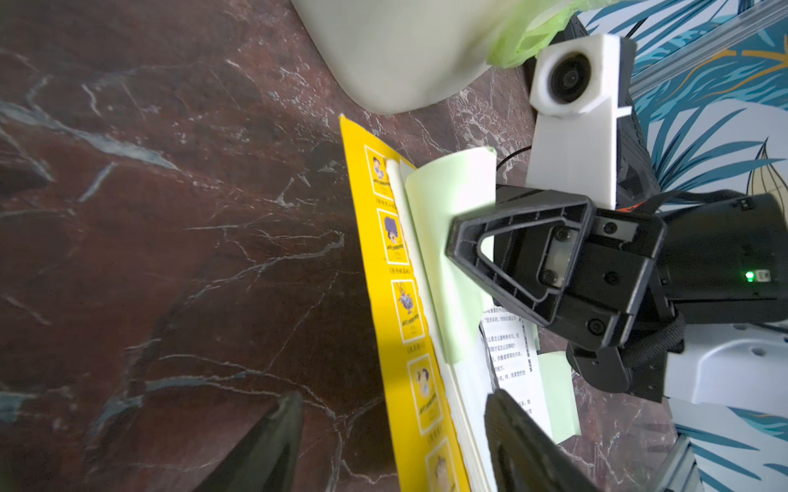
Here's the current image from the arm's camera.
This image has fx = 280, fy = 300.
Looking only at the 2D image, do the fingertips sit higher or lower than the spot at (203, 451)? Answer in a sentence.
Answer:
In the 2D image, the fingertips appear higher than the spot at (203, 451).
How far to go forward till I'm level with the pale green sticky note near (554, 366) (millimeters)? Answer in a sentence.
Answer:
Along the tool axis, the pale green sticky note near (554, 366) sits beyond the tool tip by 144 millimeters.
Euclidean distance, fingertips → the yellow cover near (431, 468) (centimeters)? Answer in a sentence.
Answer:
The gap between the jaw tips and the yellow cover near (431, 468) is about 2.3 centimeters.
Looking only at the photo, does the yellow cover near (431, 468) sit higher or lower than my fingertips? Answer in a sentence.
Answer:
In the photo, the yellow cover near (431, 468) appears lower than the fingertips.
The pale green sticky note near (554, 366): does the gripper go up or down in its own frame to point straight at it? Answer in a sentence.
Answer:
In gripper coordinates, the vertical direction toward the pale green sticky note near (554, 366) is down.
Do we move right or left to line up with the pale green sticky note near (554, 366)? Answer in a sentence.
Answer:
Compared with the jaws, the pale green sticky note near (554, 366) is off to the right.
